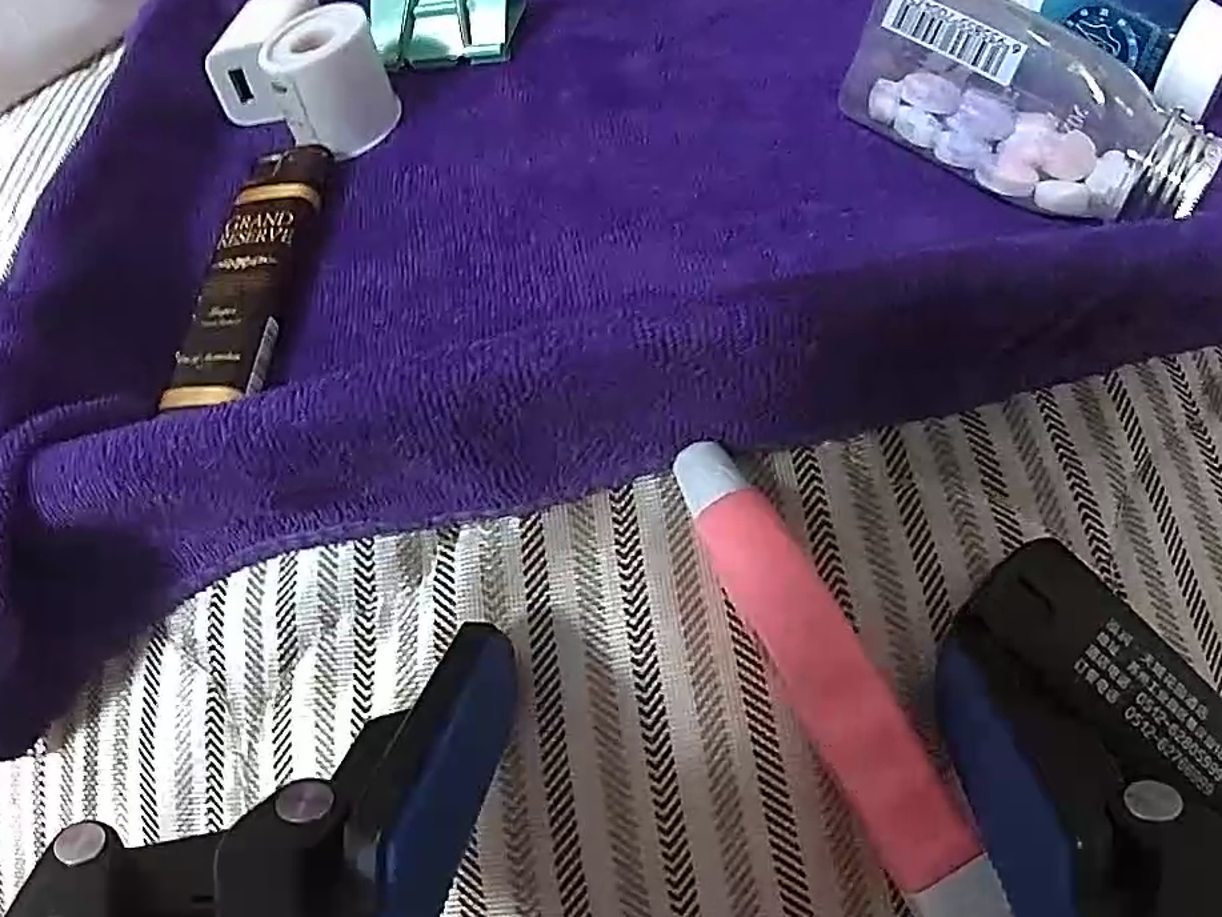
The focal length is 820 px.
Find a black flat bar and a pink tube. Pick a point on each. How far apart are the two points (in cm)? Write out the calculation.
Black flat bar: at (1150, 729), depth ≈ 10.4 cm
Pink tube: at (829, 704), depth ≈ 10.8 cm
Gap across the image ≈ 4.9 cm
Depth gap = 10.8 - 10.4 = 0.4 cm
Distance = √(gap across the image² + depth gap²) = √(4.9² + 0.4²) = 4.9 cm
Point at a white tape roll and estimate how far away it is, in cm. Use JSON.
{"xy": [331, 76], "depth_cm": 16.1}
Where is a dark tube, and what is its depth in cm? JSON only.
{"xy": [244, 277], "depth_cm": 14.8}
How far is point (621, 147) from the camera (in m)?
0.176
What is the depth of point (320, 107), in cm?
16.5
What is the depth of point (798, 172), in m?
0.171
